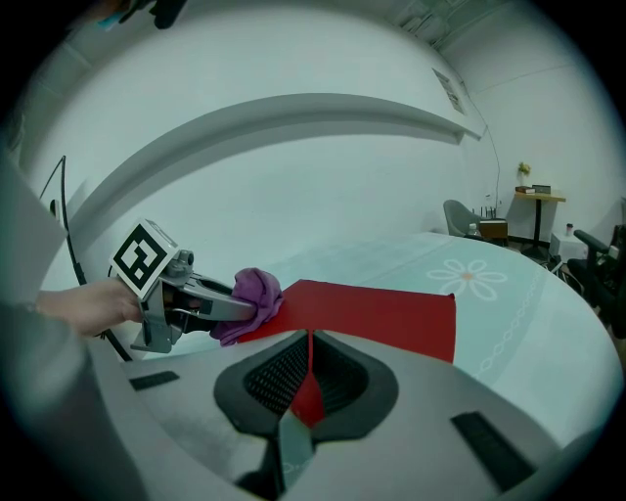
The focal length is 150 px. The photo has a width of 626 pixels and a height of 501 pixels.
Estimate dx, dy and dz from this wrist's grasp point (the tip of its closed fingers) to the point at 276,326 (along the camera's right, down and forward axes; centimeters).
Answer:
(-4.2, 4.5, 7.9)

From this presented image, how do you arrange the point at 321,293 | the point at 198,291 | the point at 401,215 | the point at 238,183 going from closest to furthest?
1. the point at 198,291
2. the point at 321,293
3. the point at 238,183
4. the point at 401,215

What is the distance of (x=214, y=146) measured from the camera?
0.535m

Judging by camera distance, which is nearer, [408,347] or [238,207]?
[408,347]

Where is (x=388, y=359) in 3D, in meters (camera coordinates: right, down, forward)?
(0.041, 0.058, 0.065)

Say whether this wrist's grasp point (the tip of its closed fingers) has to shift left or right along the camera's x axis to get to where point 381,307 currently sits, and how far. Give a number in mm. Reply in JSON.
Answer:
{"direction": "right", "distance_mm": 89}

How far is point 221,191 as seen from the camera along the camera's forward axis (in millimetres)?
593

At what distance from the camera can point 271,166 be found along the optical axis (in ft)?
2.067

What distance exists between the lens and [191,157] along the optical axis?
514 mm

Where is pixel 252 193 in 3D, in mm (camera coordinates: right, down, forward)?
(-280, -281, 634)

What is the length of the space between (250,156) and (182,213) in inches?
16.86

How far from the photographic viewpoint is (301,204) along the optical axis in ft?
2.312

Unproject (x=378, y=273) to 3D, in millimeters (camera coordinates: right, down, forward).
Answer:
(155, 48, 335)

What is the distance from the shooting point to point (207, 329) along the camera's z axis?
18.9 cm

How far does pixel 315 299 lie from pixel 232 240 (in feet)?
1.943

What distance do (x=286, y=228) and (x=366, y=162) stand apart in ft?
1.962

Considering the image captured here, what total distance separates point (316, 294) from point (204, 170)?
0.752 m

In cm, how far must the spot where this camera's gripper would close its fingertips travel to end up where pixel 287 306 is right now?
12.9

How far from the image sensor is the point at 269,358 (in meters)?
0.068

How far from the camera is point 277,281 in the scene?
0.226 m

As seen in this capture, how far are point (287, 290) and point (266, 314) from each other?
89mm

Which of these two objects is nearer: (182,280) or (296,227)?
(182,280)

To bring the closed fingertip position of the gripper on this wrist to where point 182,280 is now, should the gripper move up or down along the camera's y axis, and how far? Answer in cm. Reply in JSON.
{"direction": "up", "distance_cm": 2.0}

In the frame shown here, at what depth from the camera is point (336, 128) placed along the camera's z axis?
0.669 metres

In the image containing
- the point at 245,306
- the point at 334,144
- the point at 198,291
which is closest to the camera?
the point at 198,291

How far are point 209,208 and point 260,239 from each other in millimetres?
284

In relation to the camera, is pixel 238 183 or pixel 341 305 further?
pixel 238 183
